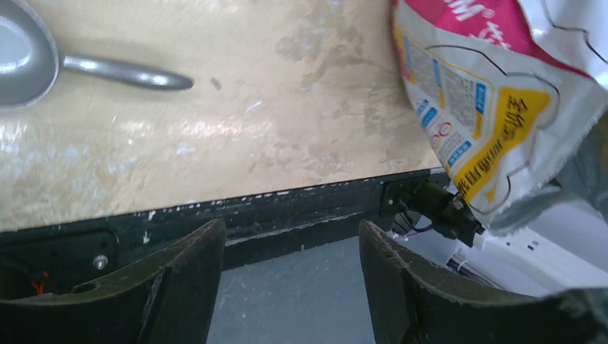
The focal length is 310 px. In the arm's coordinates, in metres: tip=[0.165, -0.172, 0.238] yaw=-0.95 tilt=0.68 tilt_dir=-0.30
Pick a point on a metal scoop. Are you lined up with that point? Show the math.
Metal scoop: at (30, 60)
Going straight down, the gripper lands at: (181, 116)
Error right in the picture ≈ -0.105 m
Error up in the picture ≈ 0.061 m
Picture right, in the arm's axes = (cos(yaw), sin(yaw)) = (cos(-0.95), sin(-0.95)) = (0.582, -0.813)
Picture up, in the arm's axes = (-sin(yaw), cos(yaw)) = (0.813, 0.582)
Move = error right · picture right + error up · picture up = -0.105 · (0.582, -0.813) + 0.061 · (0.813, 0.582) = (-0.012, 0.121) m
Goal = tip + move = (0.165, -0.172) + (-0.012, 0.121) = (0.153, -0.051) m
Distance to move = √((-0.012)² + 0.121²) = 0.122 m
Lined up (within 0.02 m)? 0.122 ≥ 0.02, so no
